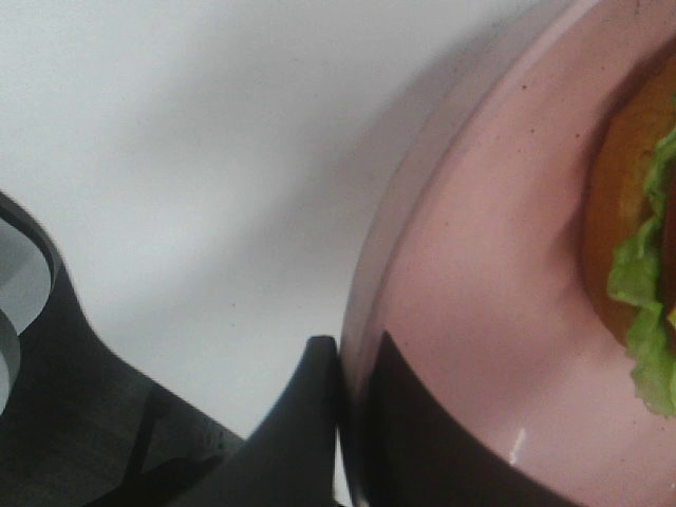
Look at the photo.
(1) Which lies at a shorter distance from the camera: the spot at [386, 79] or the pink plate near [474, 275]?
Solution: The pink plate near [474, 275] is closer to the camera.
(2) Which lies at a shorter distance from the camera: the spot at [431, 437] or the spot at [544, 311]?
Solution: The spot at [431, 437] is closer to the camera.
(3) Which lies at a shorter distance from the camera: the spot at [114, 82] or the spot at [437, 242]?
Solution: The spot at [437, 242] is closer to the camera.
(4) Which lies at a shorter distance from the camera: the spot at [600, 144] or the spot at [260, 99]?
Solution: The spot at [600, 144] is closer to the camera.
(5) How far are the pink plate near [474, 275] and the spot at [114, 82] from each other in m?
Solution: approx 0.125 m
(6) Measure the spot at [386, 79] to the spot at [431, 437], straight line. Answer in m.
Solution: I'd say 0.148 m.
